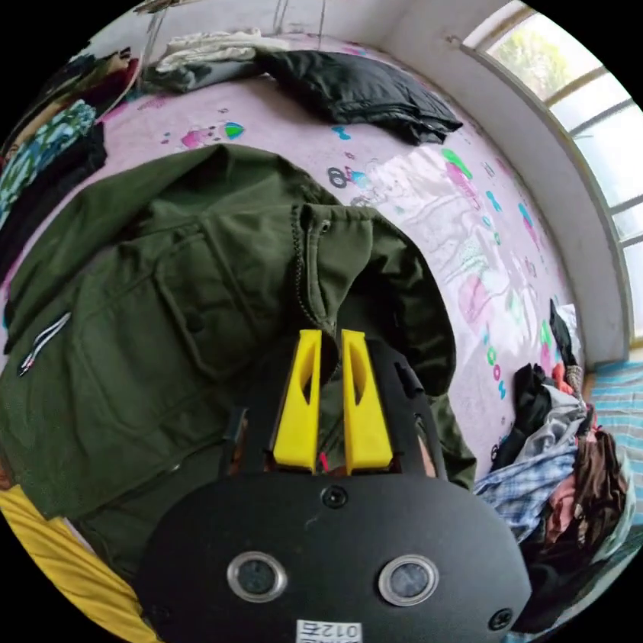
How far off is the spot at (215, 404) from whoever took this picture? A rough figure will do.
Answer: 17 cm
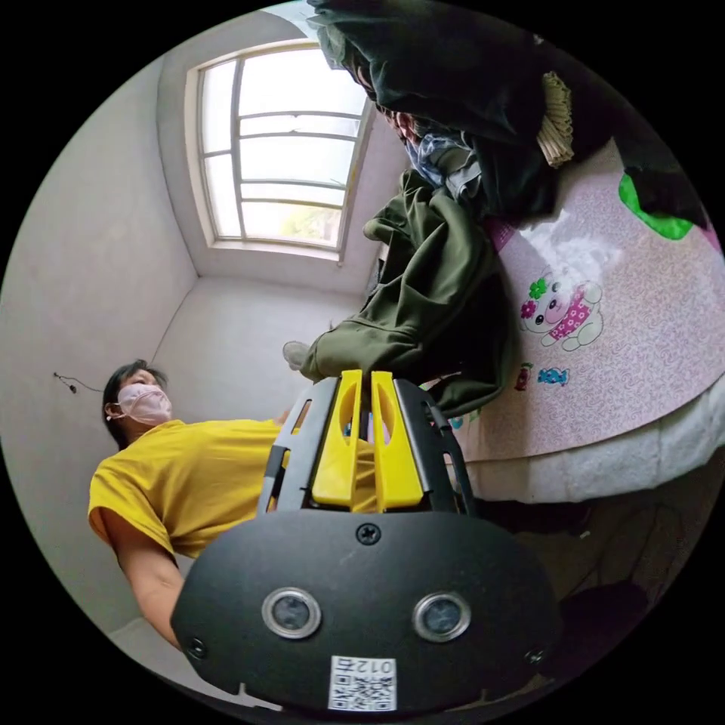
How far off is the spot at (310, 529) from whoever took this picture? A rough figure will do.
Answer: 4 cm
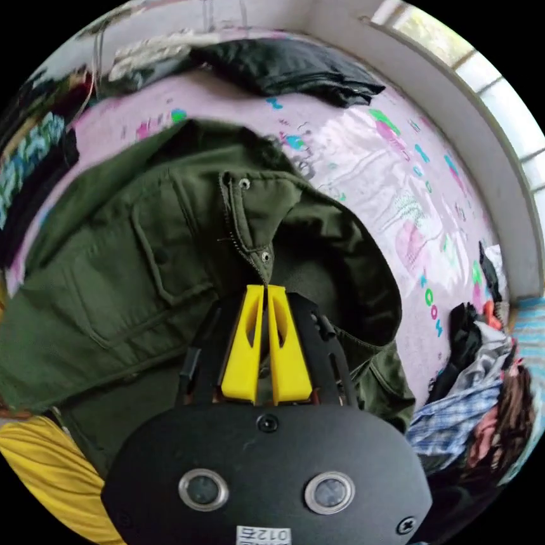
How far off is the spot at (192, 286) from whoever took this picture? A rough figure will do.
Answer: 18 cm
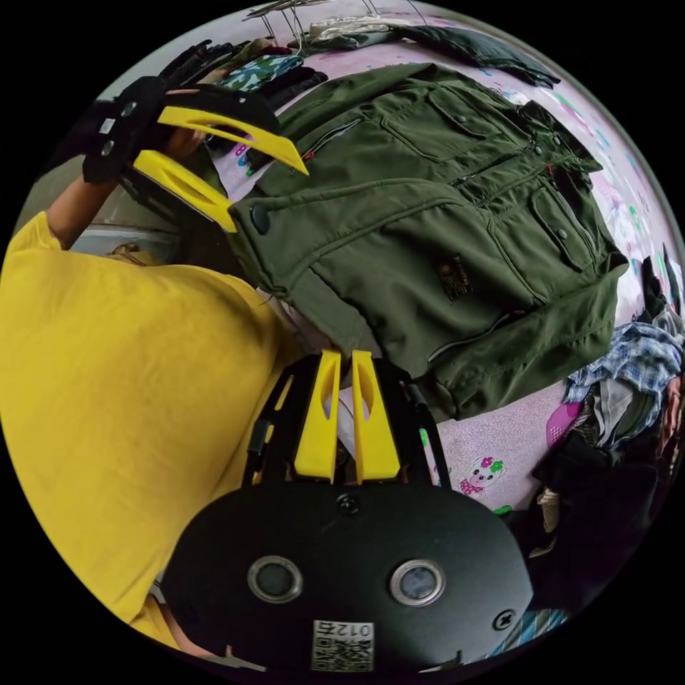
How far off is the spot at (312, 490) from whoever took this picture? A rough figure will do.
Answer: 5 cm
